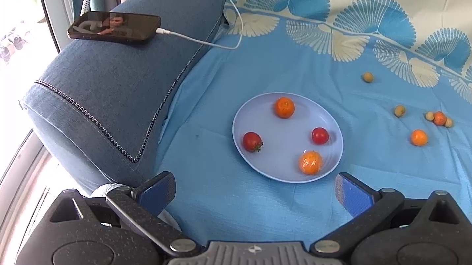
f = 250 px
If this shot were printed on clear film and looked at from the back, would the tomato at (251, 142) appear on the left or right of the phone?
A. left
B. right
A. left
From the camera's viewpoint, would 'go right of the tomato at (251, 142)' be a good hint for finding the phone?
A. no
B. yes
A. no
